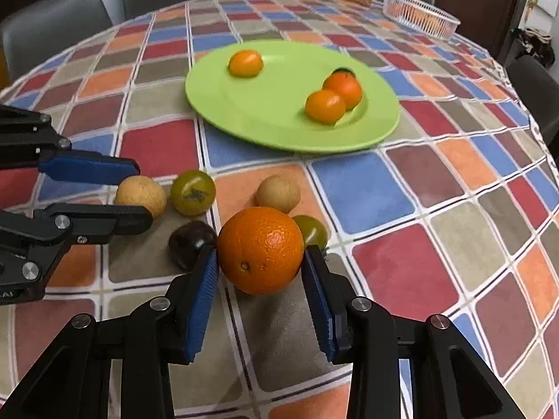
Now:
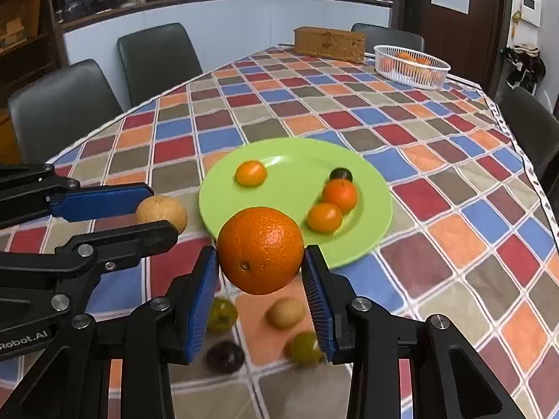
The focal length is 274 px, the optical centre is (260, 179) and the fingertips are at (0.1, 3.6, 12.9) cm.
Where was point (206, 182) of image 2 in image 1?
[196, 67]
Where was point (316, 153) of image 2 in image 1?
[318, 57]
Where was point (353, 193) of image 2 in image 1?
[357, 89]
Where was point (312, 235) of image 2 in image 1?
[310, 124]
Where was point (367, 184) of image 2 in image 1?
[372, 88]
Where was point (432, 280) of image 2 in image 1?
[444, 194]
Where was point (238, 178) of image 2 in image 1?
[231, 67]
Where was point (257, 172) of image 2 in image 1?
[252, 61]
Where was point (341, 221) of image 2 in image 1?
[342, 115]
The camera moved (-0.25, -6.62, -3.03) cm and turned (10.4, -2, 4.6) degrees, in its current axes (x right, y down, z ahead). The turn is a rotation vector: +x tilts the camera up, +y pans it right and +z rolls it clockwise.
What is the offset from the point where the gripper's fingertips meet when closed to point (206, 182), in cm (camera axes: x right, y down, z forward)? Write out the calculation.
Same point in image 1: (196, 67)
Lens distortion: too large to triangulate
Depth ≈ 32.0 cm
Right of the camera = (x - centre x) × depth / focal length = (206 - 260) × 32.0 / 274 = -6.3 cm
Down from the camera = (y - centre y) × depth / focal length = (182 - 179) × 32.0 / 274 = 0.4 cm
From the fingertips = (right, down, depth) - fingertips = (-6.3, 0.4, 32.0) - (0.1, 3.6, 12.9) = (-6.4, -3.2, 19.1) cm
If I closed now, would that point be between the fingertips? no
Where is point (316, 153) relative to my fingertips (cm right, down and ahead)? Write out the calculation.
Same point in image 1: (318, 57)
Lens distortion: too large to triangulate
Depth ≈ 37.1 cm
Right of the camera = (x - centre x) × depth / focal length = (316 - 260) × 37.1 / 274 = 7.6 cm
Down from the camera = (y - centre y) × depth / focal length = (153 - 179) × 37.1 / 274 = -3.5 cm
From the fingertips = (right, down, depth) - fingertips = (7.6, -3.5, 37.1) - (0.1, 3.6, 12.9) = (7.5, -7.1, 24.2) cm
If I closed now, would that point be between the fingertips? no
